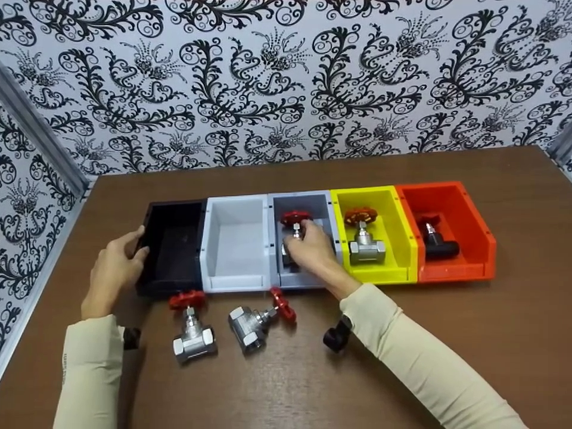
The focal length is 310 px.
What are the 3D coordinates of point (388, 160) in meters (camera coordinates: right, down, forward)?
(0.254, -0.135, 0.804)

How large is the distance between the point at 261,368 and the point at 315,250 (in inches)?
8.00

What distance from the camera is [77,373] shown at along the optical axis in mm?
377

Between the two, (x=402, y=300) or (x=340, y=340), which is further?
(x=402, y=300)

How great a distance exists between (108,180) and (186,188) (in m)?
0.210

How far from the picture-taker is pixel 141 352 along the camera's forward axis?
50.1cm

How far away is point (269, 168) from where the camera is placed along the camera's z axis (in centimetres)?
79.8

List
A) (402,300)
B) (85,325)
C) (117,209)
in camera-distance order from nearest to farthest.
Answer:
(85,325), (402,300), (117,209)

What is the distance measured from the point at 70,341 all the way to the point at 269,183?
533mm

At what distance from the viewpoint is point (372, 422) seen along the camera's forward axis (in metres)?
0.435

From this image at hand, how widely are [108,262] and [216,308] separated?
0.653ft

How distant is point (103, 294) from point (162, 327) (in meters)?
0.135

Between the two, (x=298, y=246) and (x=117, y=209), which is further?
(x=117, y=209)

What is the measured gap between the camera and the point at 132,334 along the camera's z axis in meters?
0.476

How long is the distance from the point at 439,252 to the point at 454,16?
1.307ft

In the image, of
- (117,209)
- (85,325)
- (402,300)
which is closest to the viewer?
(85,325)

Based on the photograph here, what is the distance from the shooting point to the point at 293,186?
79.9 cm

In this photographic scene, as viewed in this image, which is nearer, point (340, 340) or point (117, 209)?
point (340, 340)

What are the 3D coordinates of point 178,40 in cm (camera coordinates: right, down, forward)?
(-18.9, -30.5, 53.0)

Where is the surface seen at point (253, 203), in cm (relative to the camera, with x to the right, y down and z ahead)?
(-6.9, -2.4, 65.9)

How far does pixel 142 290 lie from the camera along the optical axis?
53.8 centimetres

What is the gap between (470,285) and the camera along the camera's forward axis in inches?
22.54

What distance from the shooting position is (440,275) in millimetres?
543
